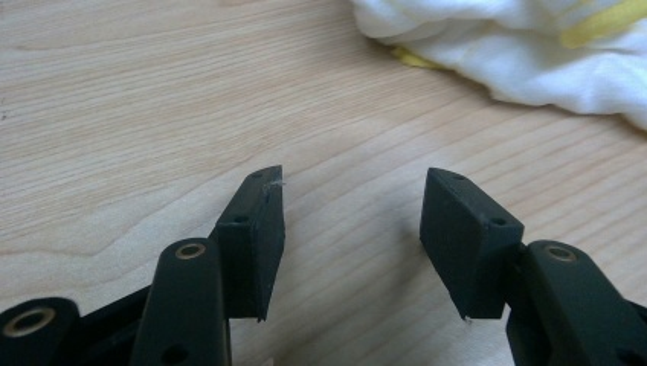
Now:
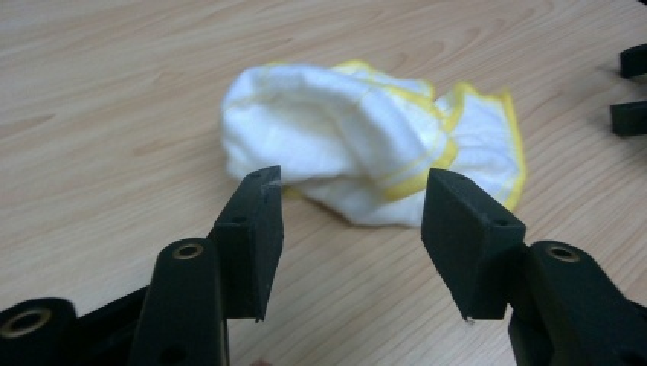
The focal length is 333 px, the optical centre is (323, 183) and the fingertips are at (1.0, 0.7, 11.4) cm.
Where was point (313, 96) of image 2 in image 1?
out of view
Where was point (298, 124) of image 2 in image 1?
out of view
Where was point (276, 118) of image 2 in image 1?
out of view
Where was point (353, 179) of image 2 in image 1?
[511, 30]
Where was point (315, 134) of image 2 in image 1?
out of view
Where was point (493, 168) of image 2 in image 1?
out of view
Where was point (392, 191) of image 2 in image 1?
[575, 30]
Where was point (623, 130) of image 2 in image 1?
out of view
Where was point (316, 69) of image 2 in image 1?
out of view
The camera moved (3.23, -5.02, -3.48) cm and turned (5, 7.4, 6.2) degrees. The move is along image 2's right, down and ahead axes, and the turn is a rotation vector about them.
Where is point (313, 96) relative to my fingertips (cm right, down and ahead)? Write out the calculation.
In image 1: out of view, so can't triangulate
Depth ≈ 14.7 cm
Right of the camera = (x − centre x) × depth / focal length = (313 − 323) × 14.7 / 333 = -0.4 cm
Down from the camera = (y − centre y) × depth / focal length = (96 − 183) × 14.7 / 333 = -3.8 cm
From the fingertips = (right, down, depth) − fingertips = (-0.4, -3.8, 14.7) − (1.0, 0.7, 11.4) = (-1.4, -4.5, 3.3) cm
Between the fingers? no
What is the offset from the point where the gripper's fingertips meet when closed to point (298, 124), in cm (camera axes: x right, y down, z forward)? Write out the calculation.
In image 1: out of view, so can't triangulate
Depth ≈ 15.6 cm
Right of the camera = (x − centre x) × depth / focal length = (298 − 323) × 15.6 / 333 = -1.2 cm
Down from the camera = (y − centre y) × depth / focal length = (124 − 183) × 15.6 / 333 = -2.8 cm
From the fingertips = (right, down, depth) − fingertips = (-1.2, -2.8, 15.6) − (1.0, 0.7, 11.4) = (-2.2, -3.5, 4.2) cm
Between the fingers? no
